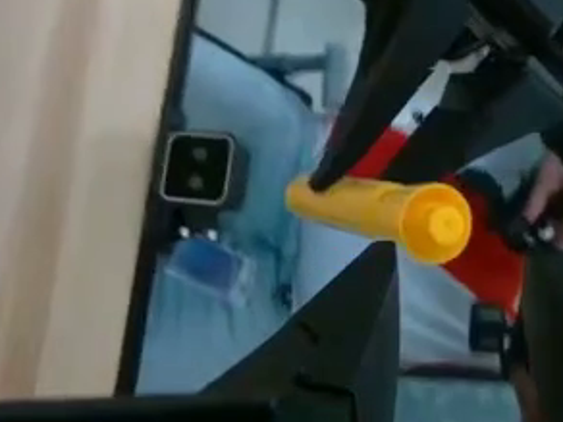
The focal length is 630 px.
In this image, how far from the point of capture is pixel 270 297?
932 millimetres

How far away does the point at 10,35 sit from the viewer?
0.311 metres

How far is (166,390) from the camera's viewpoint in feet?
2.470

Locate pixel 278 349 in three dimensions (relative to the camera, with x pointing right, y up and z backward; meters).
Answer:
(0.000, -0.015, -0.071)

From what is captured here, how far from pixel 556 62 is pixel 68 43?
249 millimetres

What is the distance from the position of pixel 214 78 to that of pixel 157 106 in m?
0.445

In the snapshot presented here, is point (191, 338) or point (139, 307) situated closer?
point (139, 307)

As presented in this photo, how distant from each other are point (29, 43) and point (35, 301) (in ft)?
0.413

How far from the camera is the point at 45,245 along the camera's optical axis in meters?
0.344

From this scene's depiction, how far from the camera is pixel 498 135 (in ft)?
0.639

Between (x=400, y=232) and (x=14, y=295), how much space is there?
24.0 centimetres

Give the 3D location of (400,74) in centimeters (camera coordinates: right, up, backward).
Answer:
(3.6, 4.2, -18.5)

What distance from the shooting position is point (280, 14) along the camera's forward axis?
239.2 cm

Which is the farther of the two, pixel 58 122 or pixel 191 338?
pixel 191 338

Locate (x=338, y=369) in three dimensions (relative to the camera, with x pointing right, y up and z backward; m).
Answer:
(0.006, -0.016, -0.066)

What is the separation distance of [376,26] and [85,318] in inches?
9.86

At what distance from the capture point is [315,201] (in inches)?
8.22

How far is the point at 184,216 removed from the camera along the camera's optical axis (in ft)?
1.347

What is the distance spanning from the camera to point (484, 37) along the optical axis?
0.679 ft

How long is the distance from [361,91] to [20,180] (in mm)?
198

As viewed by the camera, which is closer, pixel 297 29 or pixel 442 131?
pixel 442 131

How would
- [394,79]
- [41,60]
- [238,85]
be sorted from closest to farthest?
[394,79] < [41,60] < [238,85]

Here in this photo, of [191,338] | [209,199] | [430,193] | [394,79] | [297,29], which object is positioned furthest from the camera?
[297,29]
